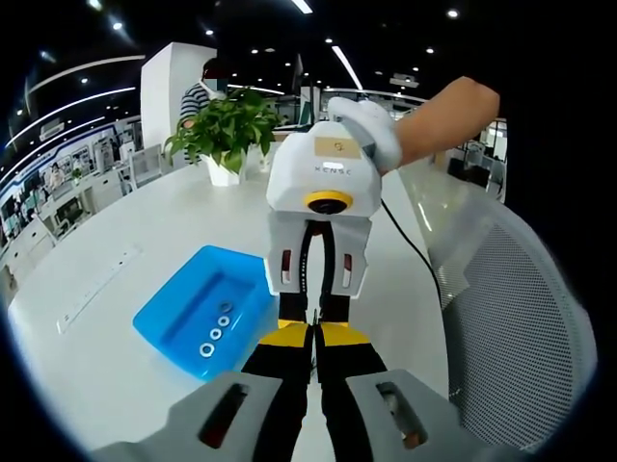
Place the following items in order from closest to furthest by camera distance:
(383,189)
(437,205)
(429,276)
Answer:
(429,276), (383,189), (437,205)

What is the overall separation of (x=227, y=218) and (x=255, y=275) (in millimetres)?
246

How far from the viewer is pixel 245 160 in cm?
61.5

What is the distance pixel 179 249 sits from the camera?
1.139ft

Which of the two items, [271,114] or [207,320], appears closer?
[207,320]

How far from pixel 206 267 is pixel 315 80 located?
19.758ft

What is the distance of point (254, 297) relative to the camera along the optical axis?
21.0 cm

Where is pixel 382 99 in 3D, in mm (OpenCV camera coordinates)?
(2053, -3886, 4808)

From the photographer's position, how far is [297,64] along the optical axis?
135.8cm

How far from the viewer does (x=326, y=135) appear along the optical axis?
0.354ft

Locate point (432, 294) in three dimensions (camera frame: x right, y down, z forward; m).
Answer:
(0.186, 0.096, 0.265)

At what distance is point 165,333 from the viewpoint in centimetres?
18.5

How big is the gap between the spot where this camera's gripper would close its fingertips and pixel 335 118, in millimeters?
133

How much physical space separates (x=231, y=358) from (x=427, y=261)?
1.138 feet

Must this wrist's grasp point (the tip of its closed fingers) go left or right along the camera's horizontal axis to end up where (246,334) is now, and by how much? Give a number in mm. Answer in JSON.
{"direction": "left", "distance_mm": 77}

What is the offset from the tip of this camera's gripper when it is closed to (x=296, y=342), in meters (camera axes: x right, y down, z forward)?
(-0.011, -0.006, -0.030)

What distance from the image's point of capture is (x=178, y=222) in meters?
0.44

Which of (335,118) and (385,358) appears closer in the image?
(335,118)

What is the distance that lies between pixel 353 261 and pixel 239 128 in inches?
21.61

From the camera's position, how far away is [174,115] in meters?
2.12

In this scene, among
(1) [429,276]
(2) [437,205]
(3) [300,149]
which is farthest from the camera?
(2) [437,205]

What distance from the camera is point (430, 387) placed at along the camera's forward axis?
14.4 centimetres

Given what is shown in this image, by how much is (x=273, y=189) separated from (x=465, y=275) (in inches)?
12.68

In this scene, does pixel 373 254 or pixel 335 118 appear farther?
pixel 373 254

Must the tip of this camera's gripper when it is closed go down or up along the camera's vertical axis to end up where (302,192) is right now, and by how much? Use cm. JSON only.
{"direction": "up", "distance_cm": 7.9}

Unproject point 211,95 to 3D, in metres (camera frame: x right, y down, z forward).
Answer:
(-0.752, -1.018, 1.133)

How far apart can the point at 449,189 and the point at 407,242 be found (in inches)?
159.26
